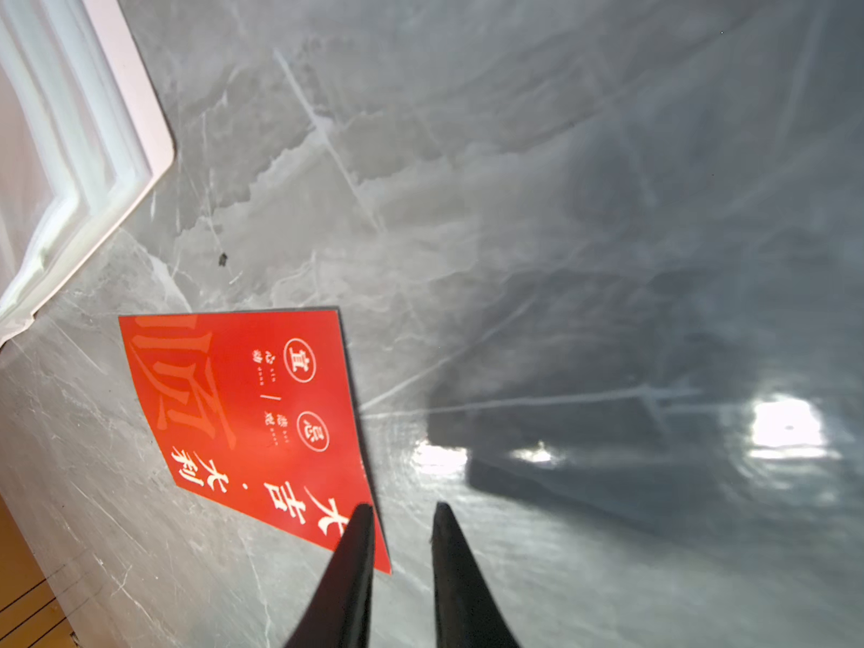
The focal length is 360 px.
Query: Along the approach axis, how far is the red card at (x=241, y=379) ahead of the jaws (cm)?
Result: 5.5 cm
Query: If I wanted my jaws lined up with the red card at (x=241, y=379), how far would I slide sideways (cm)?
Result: 6.5 cm to the left
